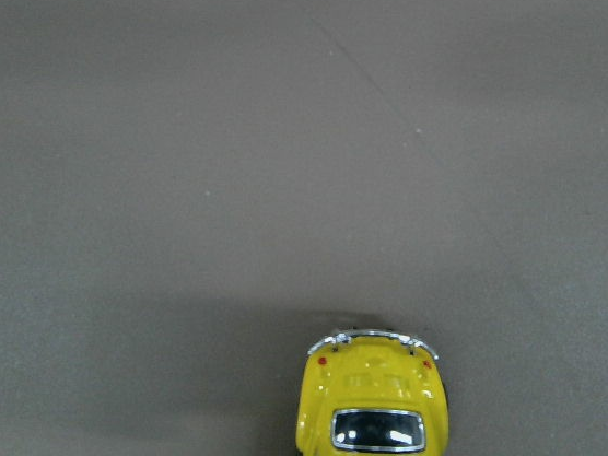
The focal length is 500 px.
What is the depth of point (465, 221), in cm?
18.0
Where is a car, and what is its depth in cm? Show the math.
Pixel: (372, 387)
Opposite edges: (301, 392), (445, 392)
Span in pixels = 445 − 301 = 144 px
Actual span ≈ 4.5 cm
Distance from the camera = focal length × actual span ÷ span in pixels = 500 × 4.5 ÷ 144 = 15.6 cm
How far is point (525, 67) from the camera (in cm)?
18.2
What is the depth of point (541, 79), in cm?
18.2
